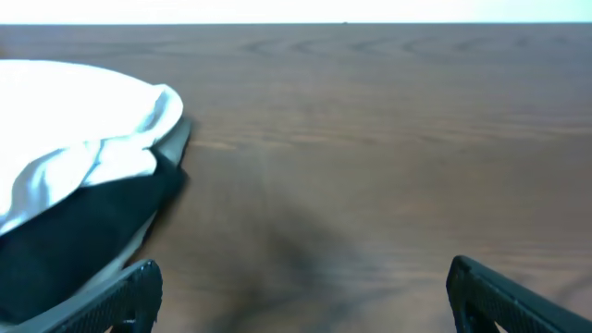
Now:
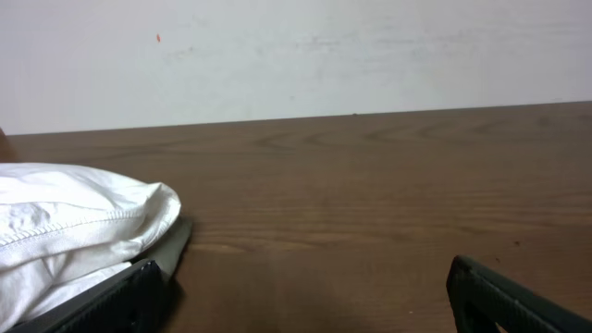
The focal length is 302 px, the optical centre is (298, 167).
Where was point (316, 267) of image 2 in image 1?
[296, 162]
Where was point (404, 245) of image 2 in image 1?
[370, 149]
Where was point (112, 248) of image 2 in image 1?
[131, 138]
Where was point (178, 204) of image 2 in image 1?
[181, 105]
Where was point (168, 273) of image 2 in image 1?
[175, 162]
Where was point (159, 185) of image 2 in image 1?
[164, 87]
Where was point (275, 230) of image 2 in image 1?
[263, 131]
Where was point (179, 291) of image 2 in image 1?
[185, 177]
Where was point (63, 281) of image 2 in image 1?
[101, 160]
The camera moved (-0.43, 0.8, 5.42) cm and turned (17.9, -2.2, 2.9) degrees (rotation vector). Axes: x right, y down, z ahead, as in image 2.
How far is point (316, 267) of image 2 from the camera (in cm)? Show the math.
Same point in image 1: (296, 162)
Lens distortion: small
With the camera's turn undone = (296, 162) rotated by (-17.9, 2.2, -2.9) degrees = (310, 259)
Parallax in y = 259 - 267 = -8 px, too small to triangulate
Estimated depth ~ 29.9 cm
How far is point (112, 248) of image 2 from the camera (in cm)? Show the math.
Same point in image 1: (131, 138)
Lens distortion: small
With the camera's turn undone = (131, 138) rotated by (-17.9, 2.2, -2.9) degrees = (143, 241)
Parallax in x = 143 - 112 = 31 px
Pixels from centre = 143 - 298 = -155 px
Depth = (focal length * move right - pixels from centre * move ahead) / parallax = (302 * (-0.43) - (-155) * 5.42) / 31 = (-129.86 - (-840.1)) / 31 = 710.24 / 31 = 22.9 cm
